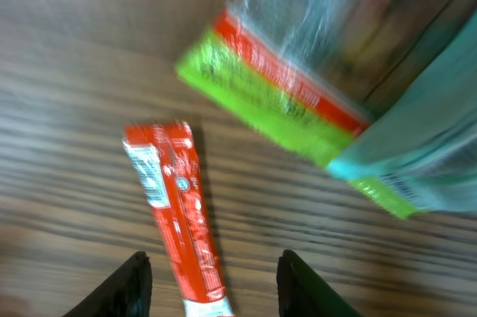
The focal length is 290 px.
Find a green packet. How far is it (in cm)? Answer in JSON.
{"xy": [228, 67], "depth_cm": 12.4}
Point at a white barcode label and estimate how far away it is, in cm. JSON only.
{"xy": [144, 156], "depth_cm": 14.4}
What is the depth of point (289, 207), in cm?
16.5
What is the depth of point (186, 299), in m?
0.194
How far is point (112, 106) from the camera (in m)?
0.138
